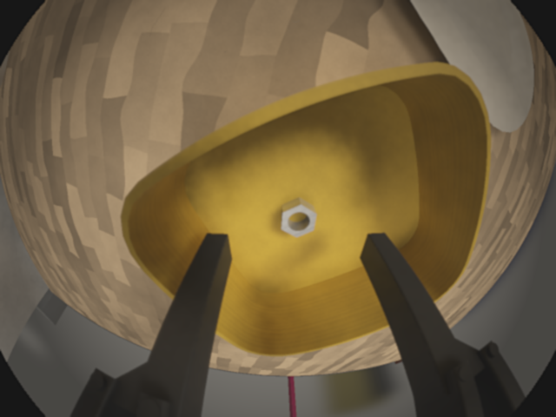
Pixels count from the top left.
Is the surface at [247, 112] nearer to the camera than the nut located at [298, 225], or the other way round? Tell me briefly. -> The surface at [247, 112] is the nearer one.
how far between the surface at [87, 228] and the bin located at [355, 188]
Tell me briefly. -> It's about 203 mm.
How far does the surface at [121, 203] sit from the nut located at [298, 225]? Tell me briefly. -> Approximately 113 mm.
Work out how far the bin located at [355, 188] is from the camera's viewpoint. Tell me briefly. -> It's roughly 94 mm from the lens.
